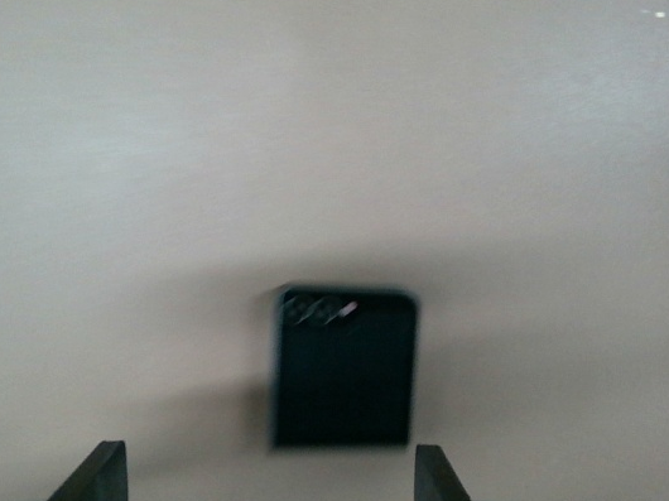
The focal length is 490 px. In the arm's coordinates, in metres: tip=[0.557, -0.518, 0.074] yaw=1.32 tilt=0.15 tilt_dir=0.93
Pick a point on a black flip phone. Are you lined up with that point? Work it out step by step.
Black flip phone: pixel (345, 338)
Where the gripper would land: (259, 368)
Error right in the image ≈ 0.039 m
Error up in the image ≈ 0.019 m
Image right, in the arm's axes = (cos(yaw), sin(yaw)) = (cos(1.32), sin(1.32)) = (0.248, 0.969)
Image up, in the arm's axes = (-sin(yaw), cos(yaw)) = (-0.969, 0.248)
Move = error right * image right + error up * image up = 0.039 * (0.248, 0.969) + 0.019 * (-0.969, 0.248) = (-0.009, 0.043) m
Goal = tip + move = (0.557, -0.518) + (-0.009, 0.043) = (0.548, -0.475) m
Length of the move = sqrt((-0.009)^2 + 0.043^2) = 0.044 m
Lined up (within 0.02 m)? 0.044 >= 0.02, so no
